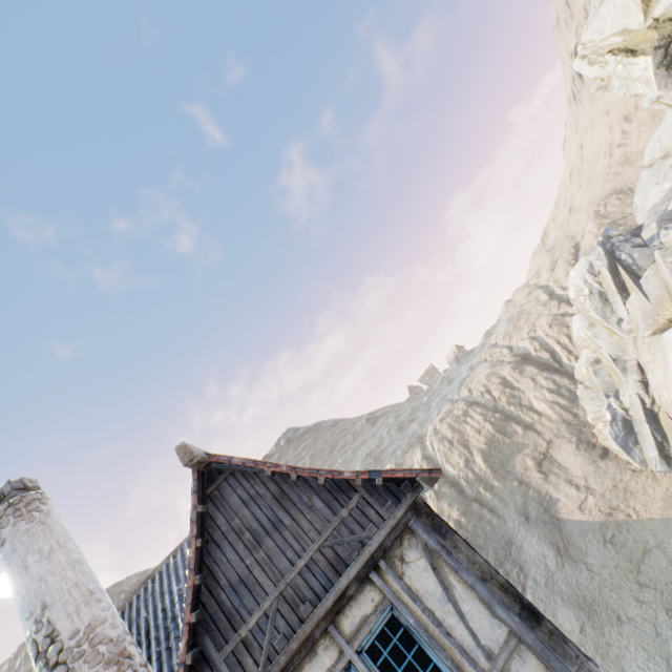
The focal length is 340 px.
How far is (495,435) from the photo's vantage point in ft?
115

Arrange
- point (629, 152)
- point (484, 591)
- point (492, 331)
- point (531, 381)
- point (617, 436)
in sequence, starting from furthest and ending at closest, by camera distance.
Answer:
1. point (492, 331)
2. point (629, 152)
3. point (531, 381)
4. point (617, 436)
5. point (484, 591)

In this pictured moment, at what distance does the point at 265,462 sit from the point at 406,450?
2013 inches

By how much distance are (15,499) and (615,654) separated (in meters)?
24.4

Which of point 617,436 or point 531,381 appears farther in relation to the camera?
point 531,381

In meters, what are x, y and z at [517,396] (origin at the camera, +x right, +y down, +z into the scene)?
(19.49, 6.50, 36.16)

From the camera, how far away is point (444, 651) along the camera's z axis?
14.6 feet

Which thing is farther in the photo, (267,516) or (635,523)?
(635,523)

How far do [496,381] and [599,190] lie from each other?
29.3 meters

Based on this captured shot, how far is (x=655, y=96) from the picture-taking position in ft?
68.0

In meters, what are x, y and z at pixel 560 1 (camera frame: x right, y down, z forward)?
(42.10, -62.80, 63.09)

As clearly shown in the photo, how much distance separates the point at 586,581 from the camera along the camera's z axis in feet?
63.3

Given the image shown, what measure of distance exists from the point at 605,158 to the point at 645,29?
33238mm

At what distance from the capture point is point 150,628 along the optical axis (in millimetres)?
6414

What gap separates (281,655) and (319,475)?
224 centimetres

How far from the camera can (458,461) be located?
37.1 meters

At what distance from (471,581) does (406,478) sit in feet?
5.18

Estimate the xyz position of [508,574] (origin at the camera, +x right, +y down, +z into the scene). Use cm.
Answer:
(1206, 1667, 2345)

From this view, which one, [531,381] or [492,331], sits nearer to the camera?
[531,381]

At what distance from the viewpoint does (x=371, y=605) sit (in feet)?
15.6

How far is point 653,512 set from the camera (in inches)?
741

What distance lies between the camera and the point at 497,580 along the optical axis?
4797 mm

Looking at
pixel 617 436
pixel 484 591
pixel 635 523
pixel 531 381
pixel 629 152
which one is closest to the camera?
pixel 484 591
